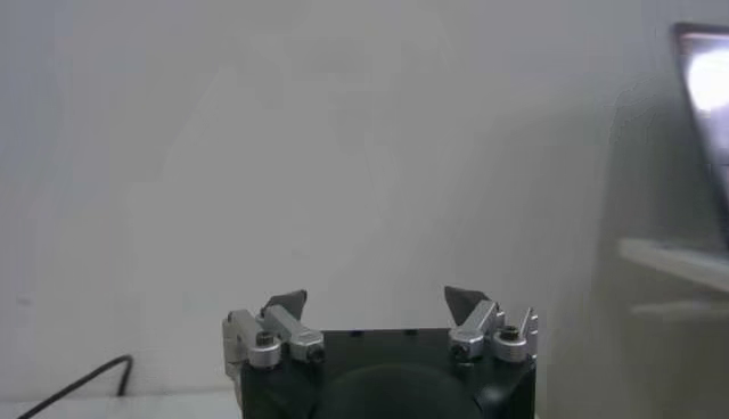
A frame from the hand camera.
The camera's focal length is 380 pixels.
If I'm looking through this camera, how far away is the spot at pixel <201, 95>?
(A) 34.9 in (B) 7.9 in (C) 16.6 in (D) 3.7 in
C
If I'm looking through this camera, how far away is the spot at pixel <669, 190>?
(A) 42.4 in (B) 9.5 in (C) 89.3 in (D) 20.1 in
D
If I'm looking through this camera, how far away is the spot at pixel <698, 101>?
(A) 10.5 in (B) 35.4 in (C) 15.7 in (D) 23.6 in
C
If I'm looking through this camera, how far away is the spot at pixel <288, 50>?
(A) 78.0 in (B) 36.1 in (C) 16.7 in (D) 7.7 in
C
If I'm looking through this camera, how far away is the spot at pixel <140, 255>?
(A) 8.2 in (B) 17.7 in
B
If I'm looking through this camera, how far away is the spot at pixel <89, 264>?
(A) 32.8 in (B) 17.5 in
B
